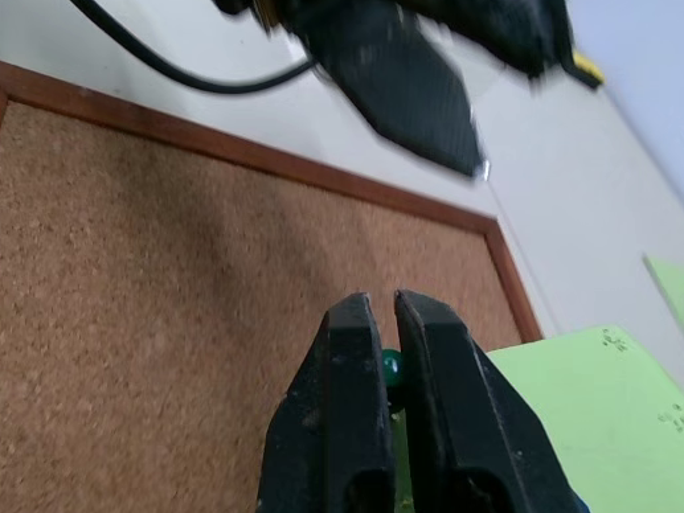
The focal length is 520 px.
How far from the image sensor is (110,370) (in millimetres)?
158

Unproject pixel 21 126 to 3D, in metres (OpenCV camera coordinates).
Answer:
(-0.116, -0.047, 0.186)

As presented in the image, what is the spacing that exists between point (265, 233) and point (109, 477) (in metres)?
0.114

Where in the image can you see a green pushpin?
[389,366]

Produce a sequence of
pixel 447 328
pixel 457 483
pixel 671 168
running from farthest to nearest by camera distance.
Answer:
1. pixel 671 168
2. pixel 447 328
3. pixel 457 483

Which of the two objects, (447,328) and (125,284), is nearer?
(447,328)

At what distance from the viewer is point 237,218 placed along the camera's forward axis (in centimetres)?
22.1

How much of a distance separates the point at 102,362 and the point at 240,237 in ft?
0.253

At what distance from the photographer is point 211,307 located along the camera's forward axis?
7.47 inches

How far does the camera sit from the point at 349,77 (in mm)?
125

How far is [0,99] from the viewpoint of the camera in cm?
18.5

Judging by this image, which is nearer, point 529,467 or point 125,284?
point 529,467

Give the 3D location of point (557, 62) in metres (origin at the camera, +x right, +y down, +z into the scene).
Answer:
(0.038, -0.034, 0.092)

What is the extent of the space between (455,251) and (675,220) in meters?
0.428

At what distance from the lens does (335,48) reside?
0.128 meters

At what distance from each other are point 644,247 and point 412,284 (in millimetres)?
340

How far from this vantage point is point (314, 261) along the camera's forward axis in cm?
23.2

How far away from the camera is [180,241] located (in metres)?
0.198
